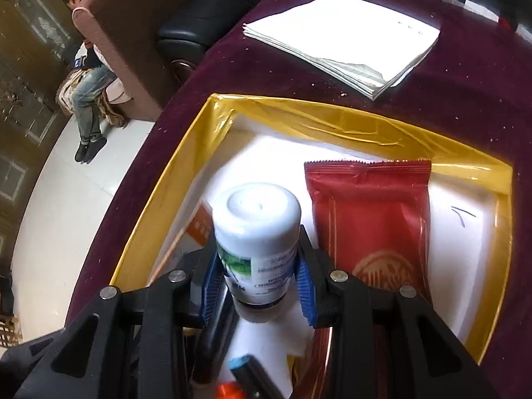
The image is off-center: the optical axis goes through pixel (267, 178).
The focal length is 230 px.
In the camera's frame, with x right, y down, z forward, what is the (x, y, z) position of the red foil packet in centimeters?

(5.9, 2.6, 10.8)

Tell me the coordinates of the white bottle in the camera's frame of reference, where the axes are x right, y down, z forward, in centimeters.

(0.0, 1.9, 8.1)

